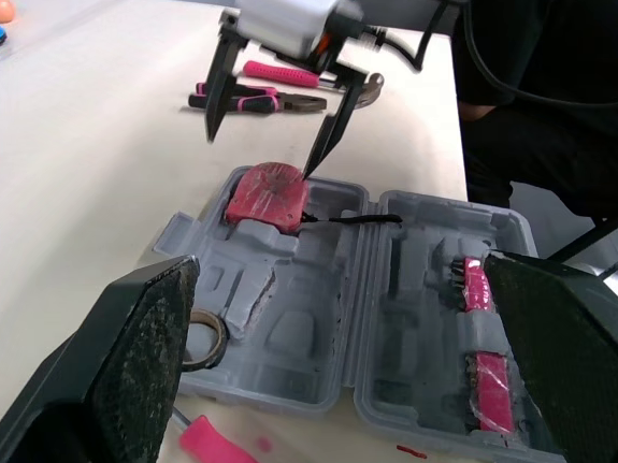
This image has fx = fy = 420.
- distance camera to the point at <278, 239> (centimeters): 30.4
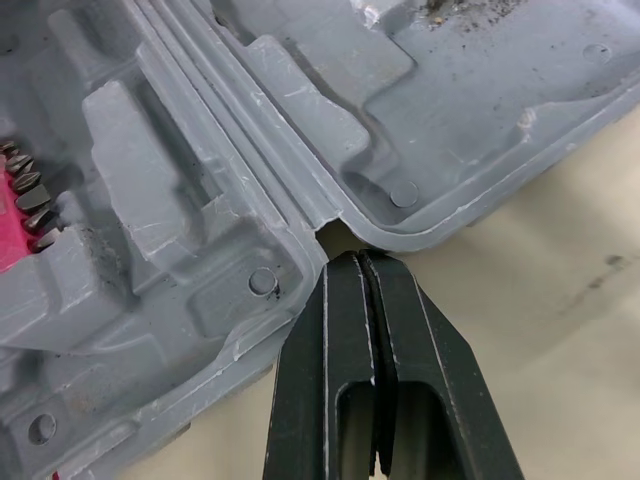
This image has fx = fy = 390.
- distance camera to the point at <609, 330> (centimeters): 10.0
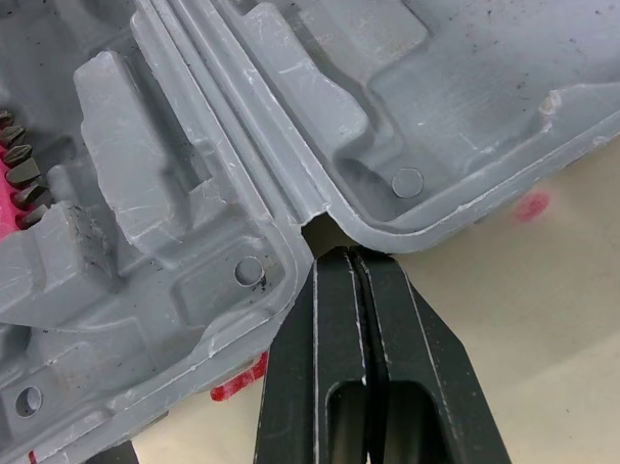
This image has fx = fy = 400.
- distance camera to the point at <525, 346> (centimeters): 9.5
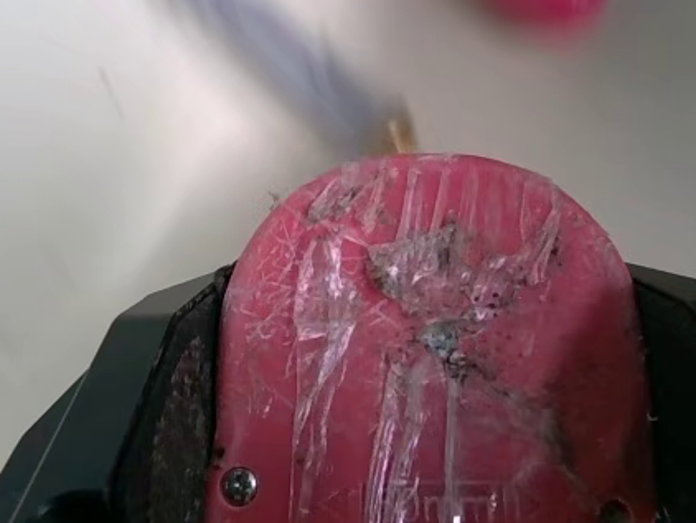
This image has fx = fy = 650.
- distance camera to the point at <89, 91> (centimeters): 13.0
